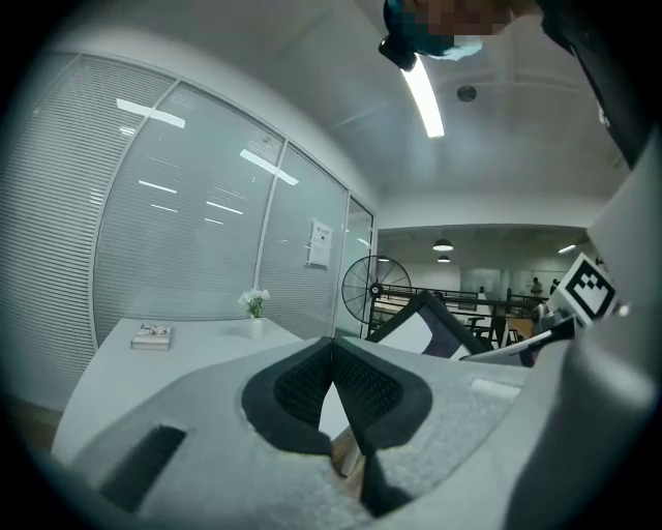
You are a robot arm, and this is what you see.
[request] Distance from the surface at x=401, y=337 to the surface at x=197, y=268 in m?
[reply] approximately 1.142 metres
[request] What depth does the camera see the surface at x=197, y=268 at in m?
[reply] approximately 0.818 metres
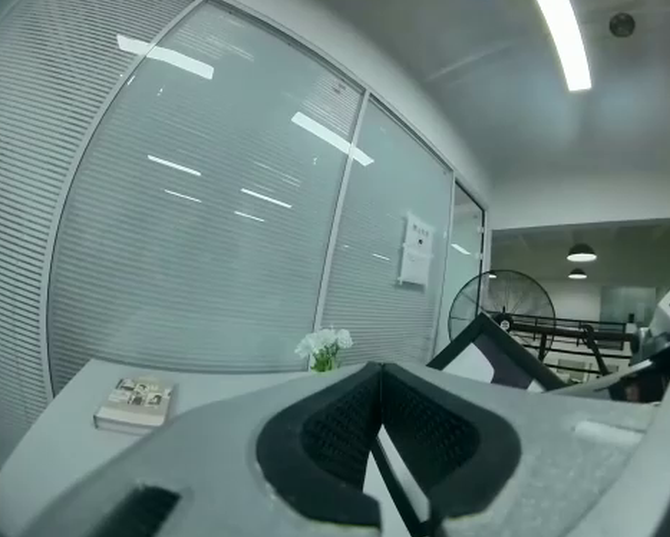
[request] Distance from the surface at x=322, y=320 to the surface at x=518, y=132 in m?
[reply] approximately 2.818 metres
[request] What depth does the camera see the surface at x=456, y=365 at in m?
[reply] approximately 0.201 metres
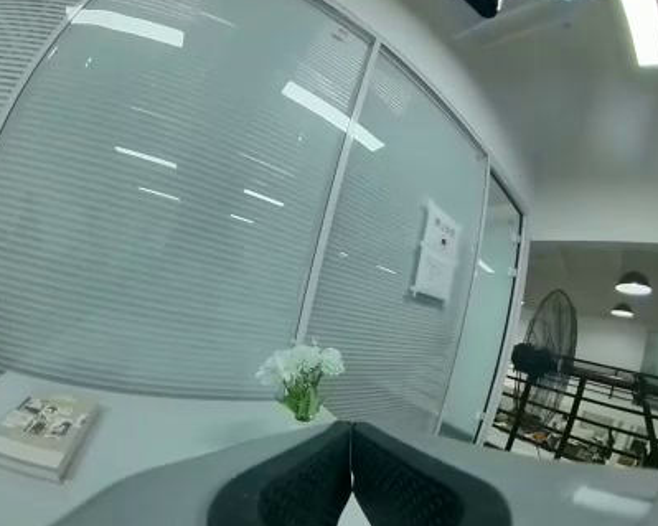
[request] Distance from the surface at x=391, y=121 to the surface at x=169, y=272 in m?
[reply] approximately 1.095 metres
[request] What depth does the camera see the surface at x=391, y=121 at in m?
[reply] approximately 1.092 metres
